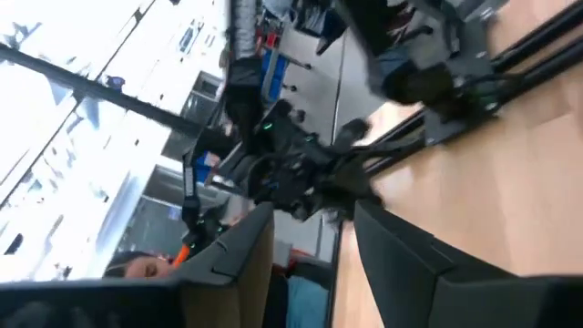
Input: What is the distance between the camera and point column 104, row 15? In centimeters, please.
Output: Depth: 336.6 cm.
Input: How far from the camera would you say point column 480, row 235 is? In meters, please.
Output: 0.381 m or so.
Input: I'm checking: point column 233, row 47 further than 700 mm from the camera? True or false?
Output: false
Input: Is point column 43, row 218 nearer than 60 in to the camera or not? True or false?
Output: false
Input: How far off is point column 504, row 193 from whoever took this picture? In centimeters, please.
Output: Roughly 37.4 cm from the viewpoint.
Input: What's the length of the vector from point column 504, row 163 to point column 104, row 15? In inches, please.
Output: Looks like 165.2 in.
